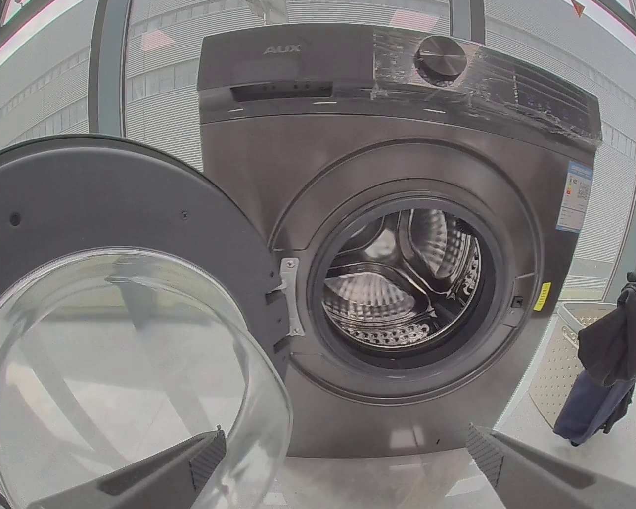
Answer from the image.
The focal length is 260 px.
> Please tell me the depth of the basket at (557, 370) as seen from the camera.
The depth is 52.1 cm.
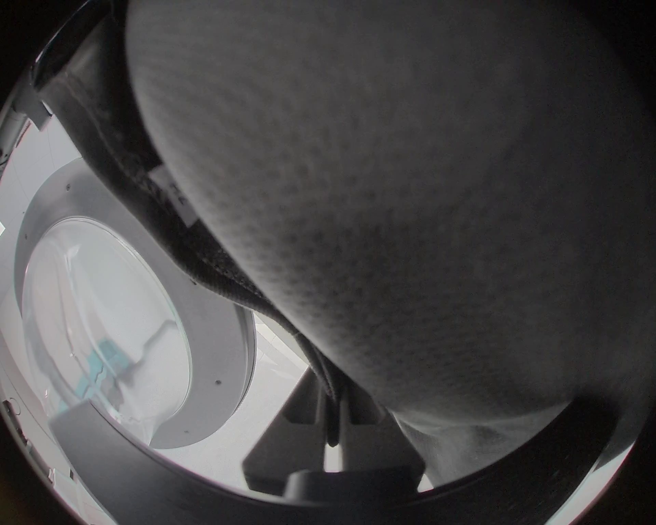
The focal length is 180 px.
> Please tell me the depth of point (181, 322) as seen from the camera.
The depth is 15.2 cm.
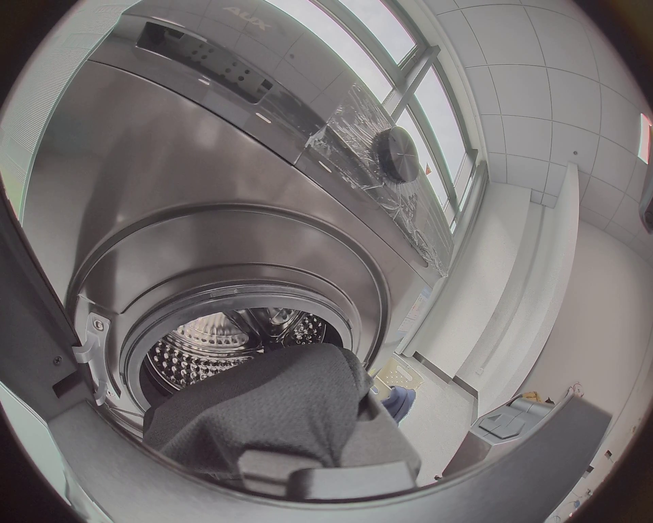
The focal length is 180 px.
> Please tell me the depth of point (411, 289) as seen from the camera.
The depth is 28.5 cm.
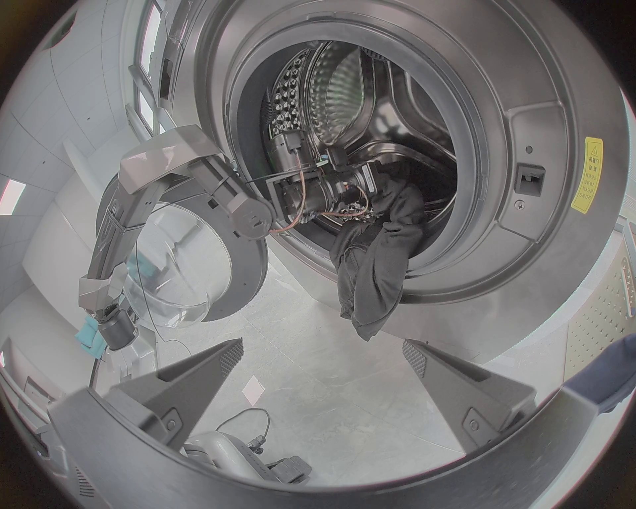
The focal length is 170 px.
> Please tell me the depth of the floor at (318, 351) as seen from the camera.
The depth is 52.0 cm.
